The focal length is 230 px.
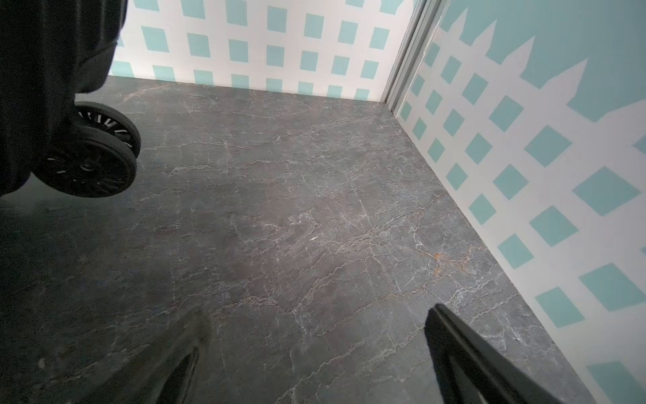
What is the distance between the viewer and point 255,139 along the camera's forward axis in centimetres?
30.1

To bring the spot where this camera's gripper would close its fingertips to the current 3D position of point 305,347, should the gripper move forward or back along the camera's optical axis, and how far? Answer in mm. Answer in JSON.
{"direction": "forward", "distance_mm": 65}

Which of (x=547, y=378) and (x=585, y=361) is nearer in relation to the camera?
(x=547, y=378)

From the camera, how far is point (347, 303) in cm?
18.5

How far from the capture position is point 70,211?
7.47 inches

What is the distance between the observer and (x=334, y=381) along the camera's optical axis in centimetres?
15.0

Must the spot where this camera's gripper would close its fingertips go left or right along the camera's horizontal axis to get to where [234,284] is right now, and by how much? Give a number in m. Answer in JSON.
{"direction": "left", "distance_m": 0.066}

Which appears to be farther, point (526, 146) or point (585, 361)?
point (526, 146)

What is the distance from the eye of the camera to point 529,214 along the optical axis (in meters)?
0.26

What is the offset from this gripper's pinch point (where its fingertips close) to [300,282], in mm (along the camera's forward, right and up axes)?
(94, -15, -16)

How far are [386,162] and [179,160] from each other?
0.27m

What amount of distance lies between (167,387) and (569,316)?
34.2 cm

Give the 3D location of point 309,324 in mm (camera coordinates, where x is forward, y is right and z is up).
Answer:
(170, -7, -89)

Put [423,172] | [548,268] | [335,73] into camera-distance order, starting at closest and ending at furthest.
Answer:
[548,268], [423,172], [335,73]

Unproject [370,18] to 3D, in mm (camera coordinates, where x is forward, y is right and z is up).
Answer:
(388, 91, 284)

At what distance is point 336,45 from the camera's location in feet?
1.32

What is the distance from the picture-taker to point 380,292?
7.76 inches

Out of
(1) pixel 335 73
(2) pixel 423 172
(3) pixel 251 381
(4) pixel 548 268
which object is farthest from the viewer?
(1) pixel 335 73

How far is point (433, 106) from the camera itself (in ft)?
1.29

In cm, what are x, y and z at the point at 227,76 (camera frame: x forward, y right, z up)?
(39.8, -15.9, 19.7)

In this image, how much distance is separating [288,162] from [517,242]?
0.29 metres

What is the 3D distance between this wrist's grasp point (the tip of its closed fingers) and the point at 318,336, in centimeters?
8.3

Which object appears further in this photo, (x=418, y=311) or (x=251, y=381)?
(x=418, y=311)

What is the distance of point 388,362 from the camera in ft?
0.54

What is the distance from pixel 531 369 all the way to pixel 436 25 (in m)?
0.45

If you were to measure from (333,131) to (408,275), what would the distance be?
0.742 feet

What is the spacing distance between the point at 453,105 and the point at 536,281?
24.7cm
